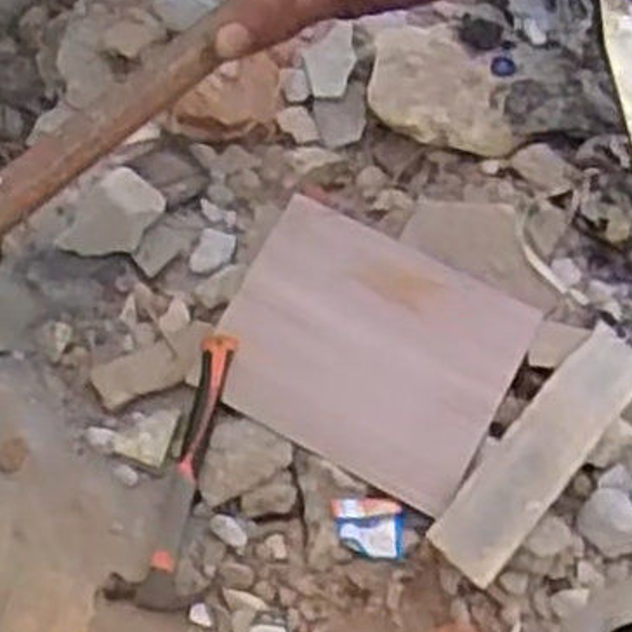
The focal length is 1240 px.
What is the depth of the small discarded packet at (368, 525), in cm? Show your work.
Opposite edges: (334, 529), (406, 529)
Real size ≈ 8.7 cm
Size in pixels = 406 - 334 = 72 px
Depth = focal length * real size / size in pixels = 1240 * 8.7 / 72 = 149.8 cm
